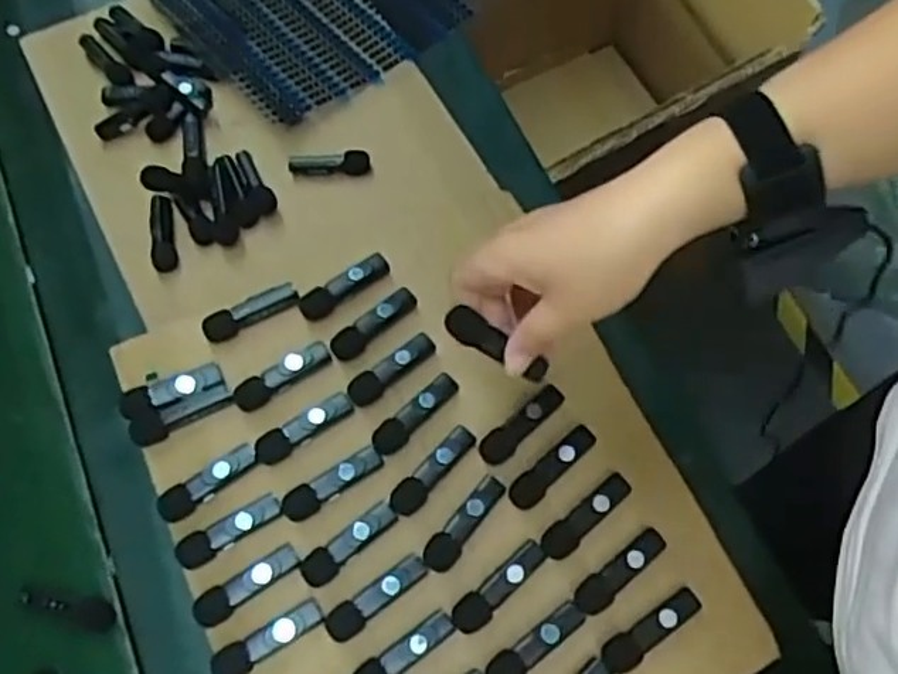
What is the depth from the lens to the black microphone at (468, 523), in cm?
48.6
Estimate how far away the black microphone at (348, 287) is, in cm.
54.8
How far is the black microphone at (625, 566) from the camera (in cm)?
47.9
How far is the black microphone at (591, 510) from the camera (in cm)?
49.1
